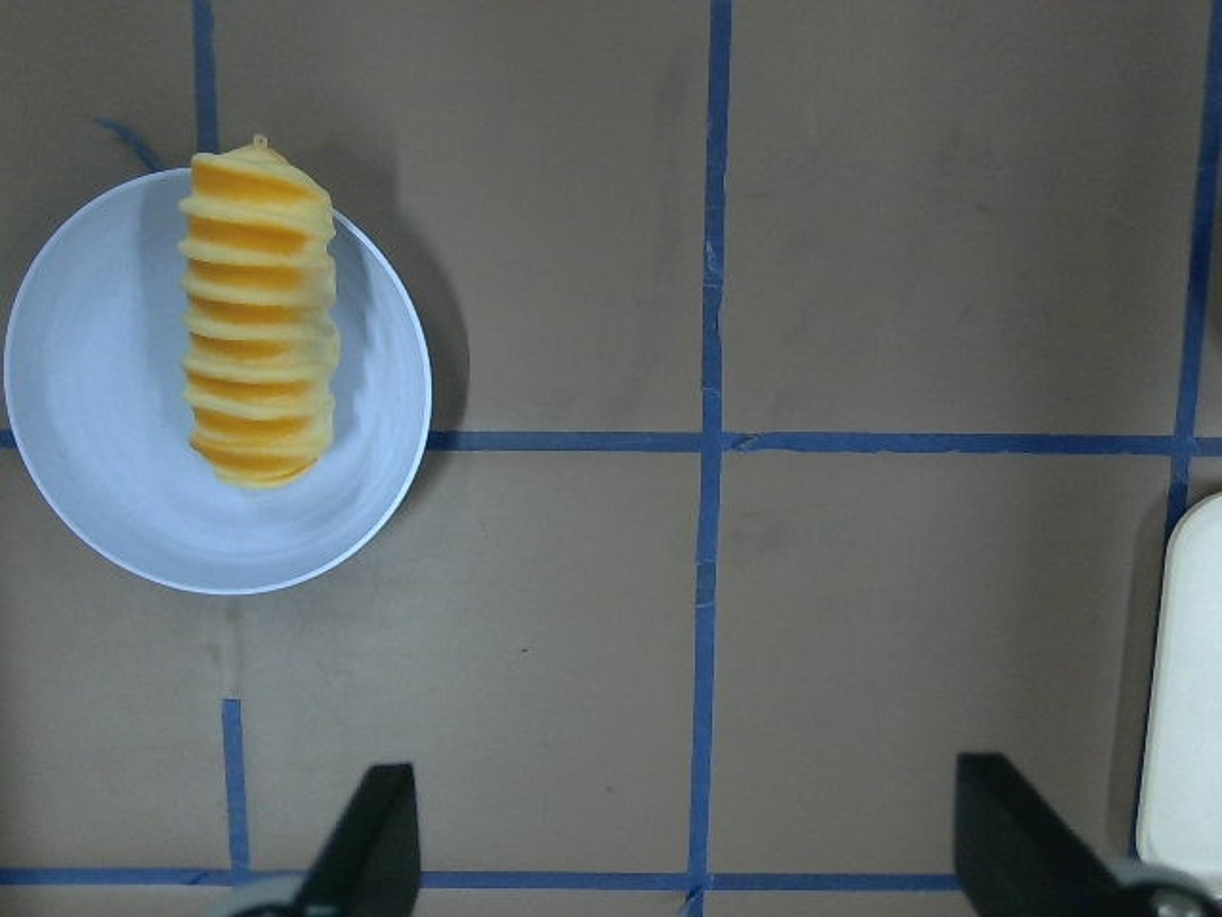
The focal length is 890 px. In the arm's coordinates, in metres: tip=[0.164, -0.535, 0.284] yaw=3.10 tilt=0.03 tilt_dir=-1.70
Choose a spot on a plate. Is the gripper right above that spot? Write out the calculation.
Plate: at (96, 344)
Going straight down, the gripper lands at: (639, 528)
Offset right in the picture: about -0.265 m
Offset up in the picture: about 0.099 m
Picture right, in the arm's axes = (cos(yaw), sin(yaw)) = (cos(3.10), sin(3.10)) = (-0.999, 0.042)
Picture up, in the arm's axes = (-sin(yaw), cos(yaw)) = (-0.042, -0.999)
Move = offset right * picture right + offset up * picture up = -0.265 * (-0.999, 0.042) + 0.099 * (-0.042, -0.999) = (0.261, -0.110) m
Goal = tip + move = (0.164, -0.535) + (0.261, -0.110) = (0.425, -0.645) m
Distance to move = sqrt(0.261^2 + (-0.110)^2) = 0.283 m
Lined up (within 0.02 m)? 0.283 >= 0.02, so no
